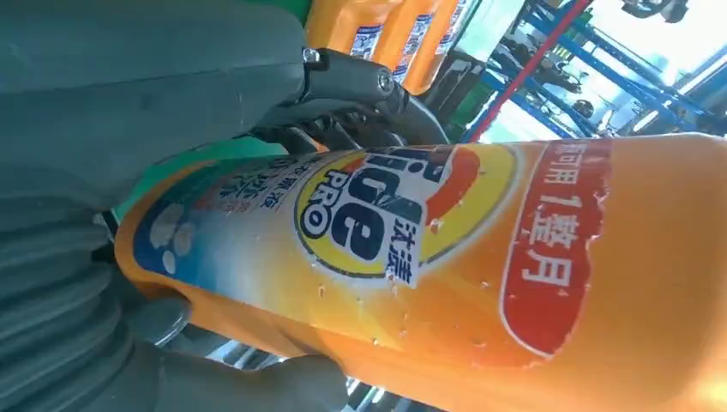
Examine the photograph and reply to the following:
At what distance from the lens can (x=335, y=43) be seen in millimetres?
324
